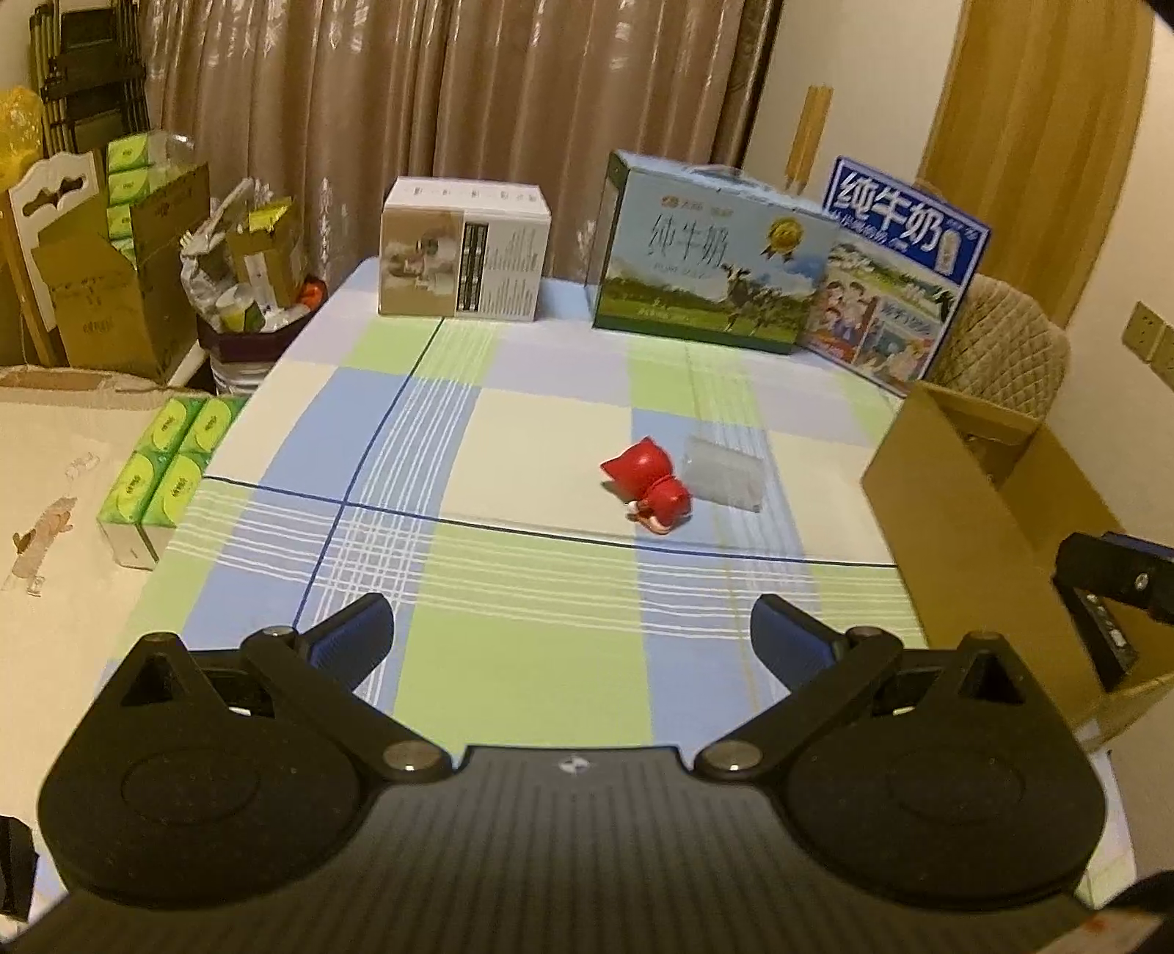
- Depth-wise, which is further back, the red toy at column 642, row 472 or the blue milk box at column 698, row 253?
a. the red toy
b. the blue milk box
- b
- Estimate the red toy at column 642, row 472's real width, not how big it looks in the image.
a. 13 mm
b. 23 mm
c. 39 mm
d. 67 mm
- c
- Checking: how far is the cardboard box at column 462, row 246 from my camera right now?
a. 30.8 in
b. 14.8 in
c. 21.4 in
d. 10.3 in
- c
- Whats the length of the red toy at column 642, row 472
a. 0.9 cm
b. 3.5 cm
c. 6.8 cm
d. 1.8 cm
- c
